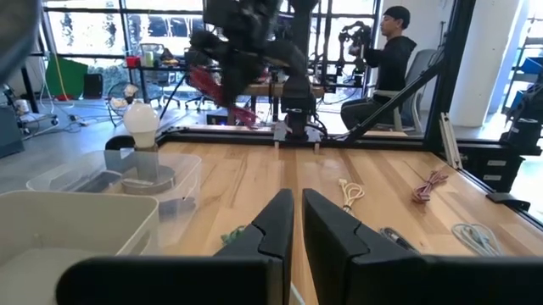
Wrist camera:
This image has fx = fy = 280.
Query: How much more must the gripper move forward for its fingers to be level with the white bin located at (63, 228)? I need it in centimetres.
Result: 17.4
Query: Give me the side offset to the light bulb located at (140, 118), measured from the fingertips. I need it in centimetres. Positive means right.
Result: -23.8
Query: Given the wrist camera frame, should the end effector be moved up or down to point directly at the white bin located at (63, 228)?
Result: down
